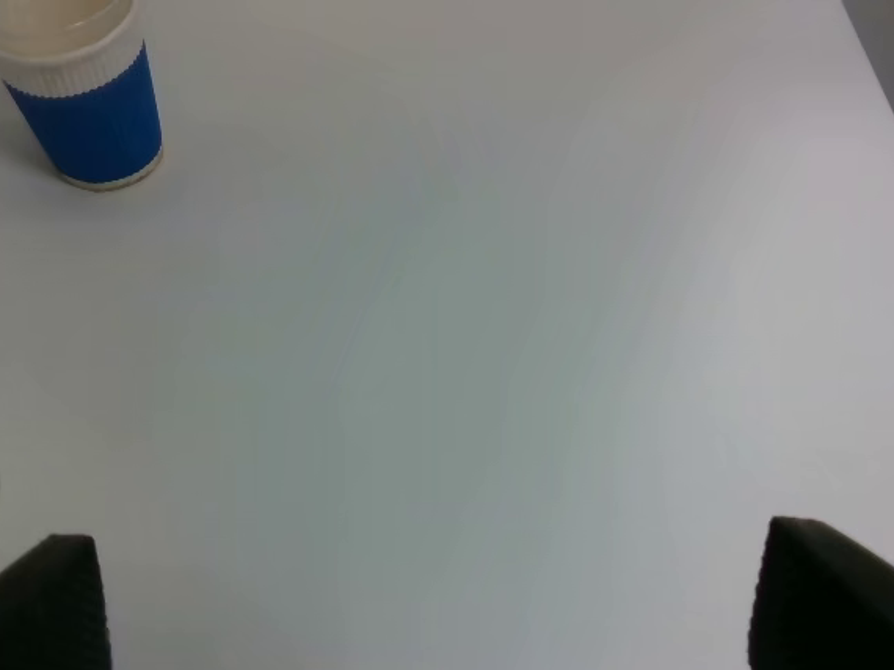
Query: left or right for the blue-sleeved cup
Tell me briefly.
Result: To bring the tool in line with the blue-sleeved cup, nudge it left.
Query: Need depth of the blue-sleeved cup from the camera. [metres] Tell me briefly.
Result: From where the picture was taken, the blue-sleeved cup is about 0.411 metres away.
